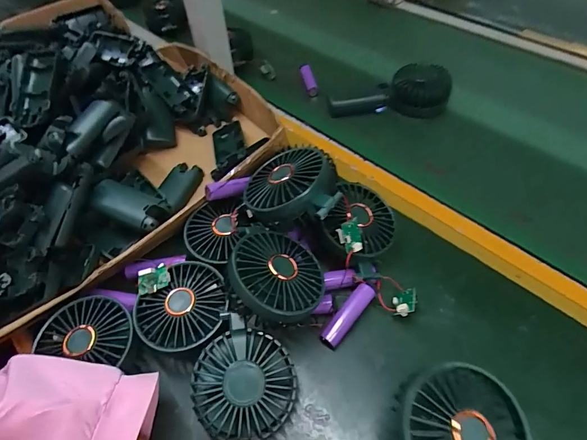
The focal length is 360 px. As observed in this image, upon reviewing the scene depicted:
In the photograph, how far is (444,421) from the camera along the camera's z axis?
0.780 feet

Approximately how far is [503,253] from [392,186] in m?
0.144

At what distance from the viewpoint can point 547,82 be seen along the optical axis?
2.161ft

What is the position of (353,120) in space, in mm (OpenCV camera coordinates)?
(93, -154, 563)

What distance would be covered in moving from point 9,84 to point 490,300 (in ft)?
2.014

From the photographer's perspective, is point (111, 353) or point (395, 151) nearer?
point (111, 353)

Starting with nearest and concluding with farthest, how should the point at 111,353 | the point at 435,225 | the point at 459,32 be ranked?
the point at 111,353, the point at 435,225, the point at 459,32

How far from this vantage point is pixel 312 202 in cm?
32.7

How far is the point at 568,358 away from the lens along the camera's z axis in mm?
327

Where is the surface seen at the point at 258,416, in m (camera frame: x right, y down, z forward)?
(-0.028, 0.154, 0.286)

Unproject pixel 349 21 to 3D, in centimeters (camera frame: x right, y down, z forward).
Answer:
(13.8, -49.0, 89.8)

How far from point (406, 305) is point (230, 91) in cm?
37.8

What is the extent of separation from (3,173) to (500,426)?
0.484m

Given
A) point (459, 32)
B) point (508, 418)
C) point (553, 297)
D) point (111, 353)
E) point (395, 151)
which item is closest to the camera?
point (508, 418)

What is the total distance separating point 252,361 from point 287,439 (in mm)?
78

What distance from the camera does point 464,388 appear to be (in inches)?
9.67

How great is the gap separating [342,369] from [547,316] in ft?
0.674

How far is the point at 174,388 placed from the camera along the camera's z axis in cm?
34.3

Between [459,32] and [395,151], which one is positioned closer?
[395,151]

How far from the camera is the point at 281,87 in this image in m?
0.632

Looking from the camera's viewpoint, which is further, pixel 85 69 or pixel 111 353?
pixel 85 69

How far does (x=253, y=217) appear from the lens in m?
0.371

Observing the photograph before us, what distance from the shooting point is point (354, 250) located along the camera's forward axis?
0.344 meters
